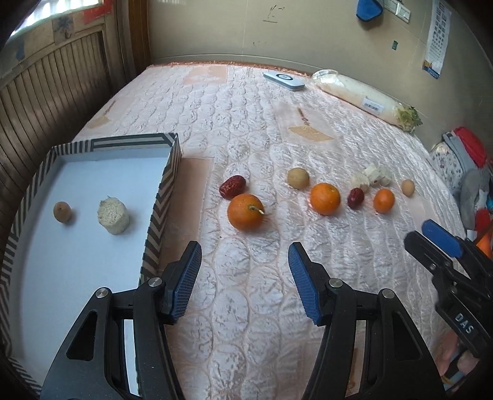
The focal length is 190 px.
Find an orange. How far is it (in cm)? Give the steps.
Pixel: (324, 195)
Opposite edges: (325, 182), (325, 215)
Apparent size = 215 − 182 = 33 px
Actual size ≈ 3.3 cm
Depth = focal length × actual size ÷ apparent size = 190 × 3.3 ÷ 33 = 19.0 cm
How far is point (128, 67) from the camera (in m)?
0.47
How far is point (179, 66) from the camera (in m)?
0.43
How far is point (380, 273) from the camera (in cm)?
15.8
